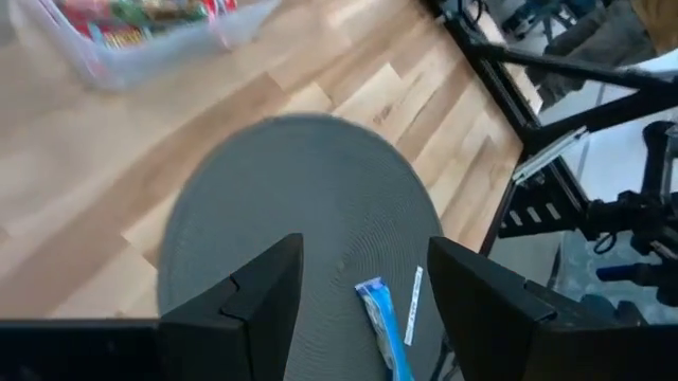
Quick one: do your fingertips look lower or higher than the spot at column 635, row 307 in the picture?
Higher
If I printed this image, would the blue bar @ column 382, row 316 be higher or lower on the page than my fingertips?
Lower
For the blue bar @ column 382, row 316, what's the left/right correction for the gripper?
3.5 cm right
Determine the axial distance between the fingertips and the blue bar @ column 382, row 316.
About 21.9 cm
